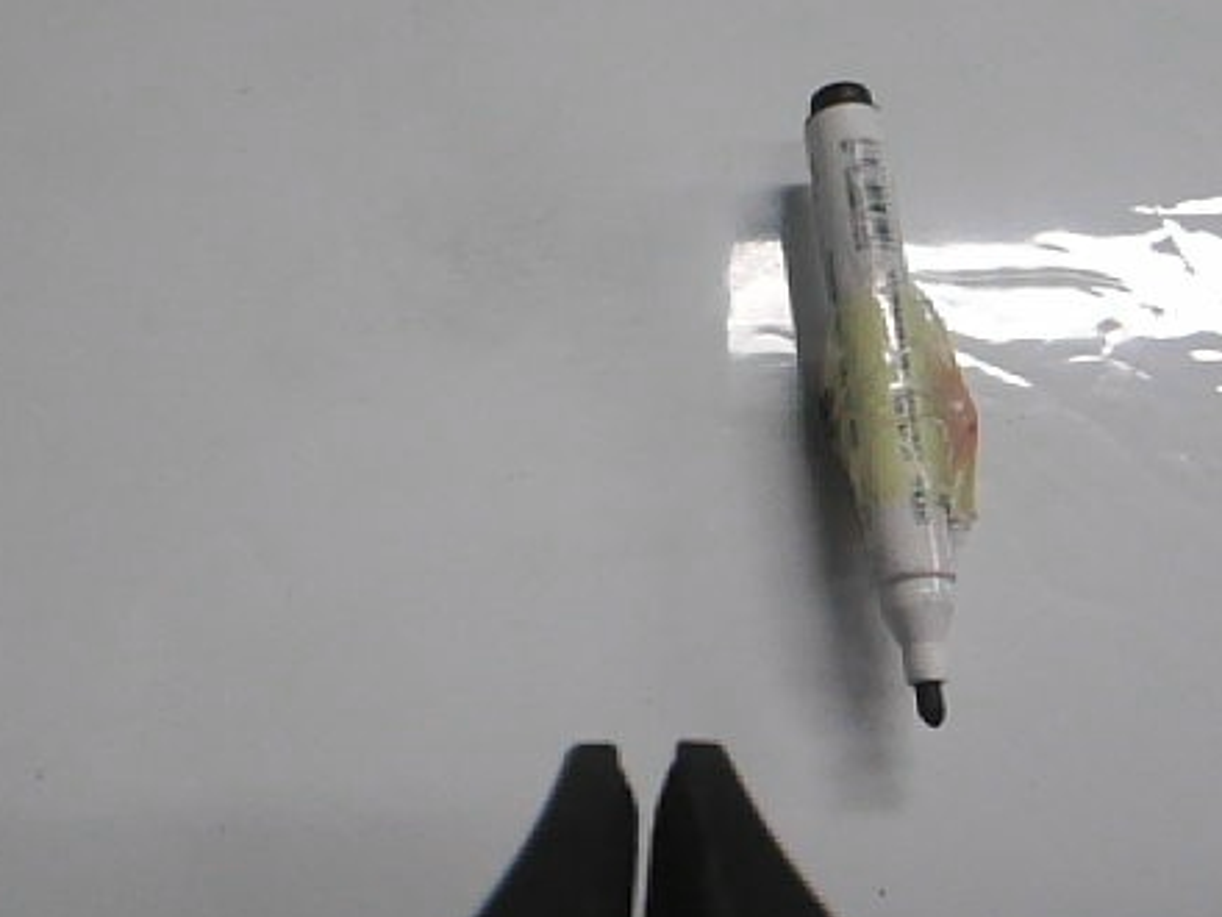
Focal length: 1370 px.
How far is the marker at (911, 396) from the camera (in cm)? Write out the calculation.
Real size ≈ 2.7 cm
Edge pixels: (830, 420), (966, 380)
Size in pixels = √((966 - 830)² + (420 - 380)²) = 142 px
Depth = focal length × real size / size in pixels = 1370 × 2.7 / 142 = 26.0 cm
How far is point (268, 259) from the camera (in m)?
0.288
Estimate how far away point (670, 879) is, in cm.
9.6
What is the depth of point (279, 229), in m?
0.290
